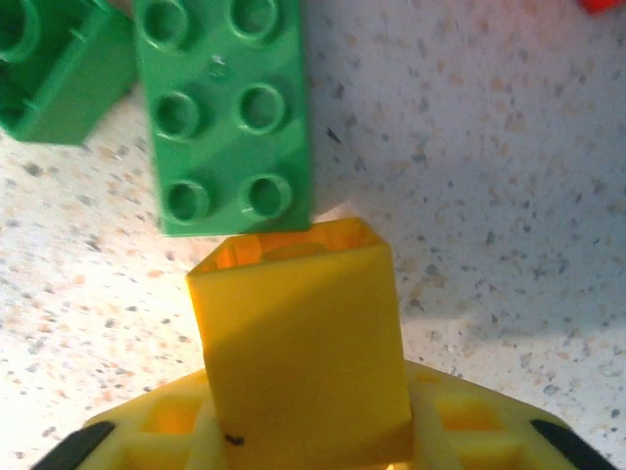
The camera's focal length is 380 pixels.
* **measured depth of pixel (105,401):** 110 mm
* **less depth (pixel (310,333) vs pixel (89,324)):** pixel (310,333)
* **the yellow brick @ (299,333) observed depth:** 61 mm
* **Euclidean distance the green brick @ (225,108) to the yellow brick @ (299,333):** 44 mm
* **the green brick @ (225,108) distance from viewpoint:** 72 mm
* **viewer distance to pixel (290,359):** 61 mm
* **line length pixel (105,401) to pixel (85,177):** 64 mm
